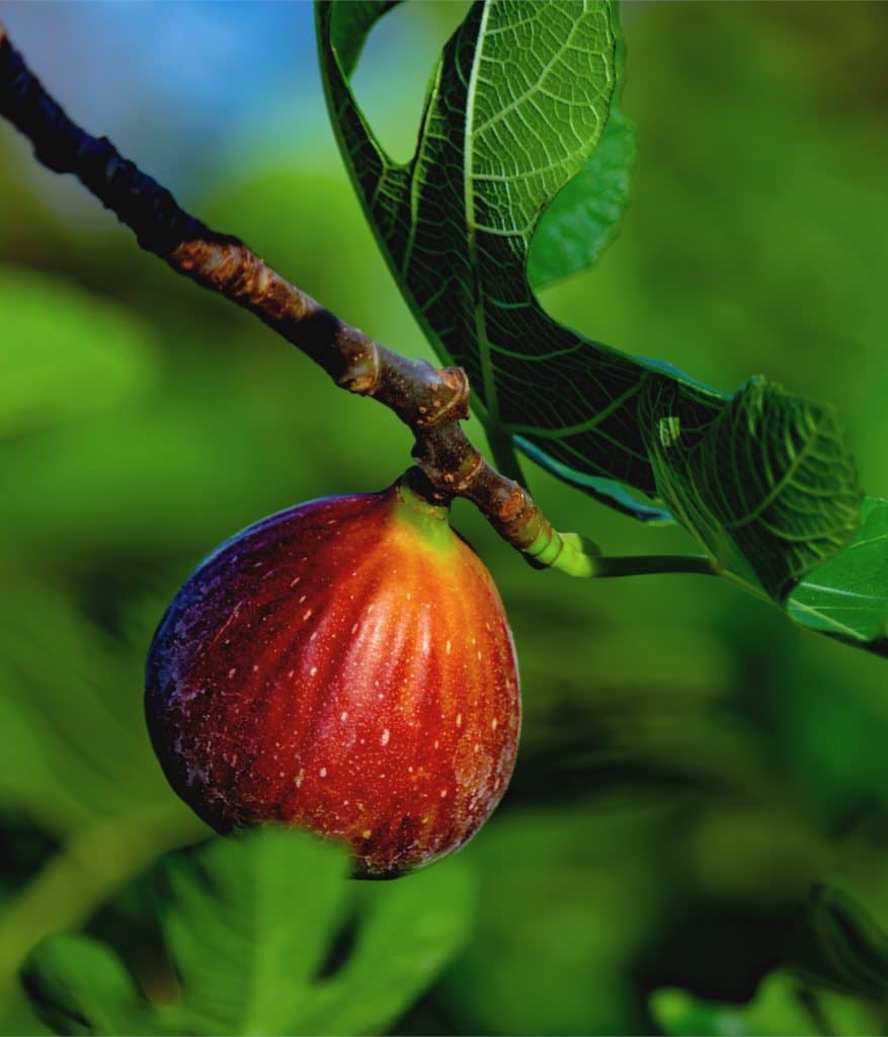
1. From the camera, how far is the green leaf located at [755, 481] (cm)? Answer in JSON.
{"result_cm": 24.2}
2. Would you mind estimating how wide the ripe fig located at [341, 682] is (cm)? Answer in JSON.
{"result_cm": 4.7}
3. Looking at this photo, what's the depth of the ripe fig located at [341, 682] (cm)? Answer in JSON.
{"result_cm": 25.9}
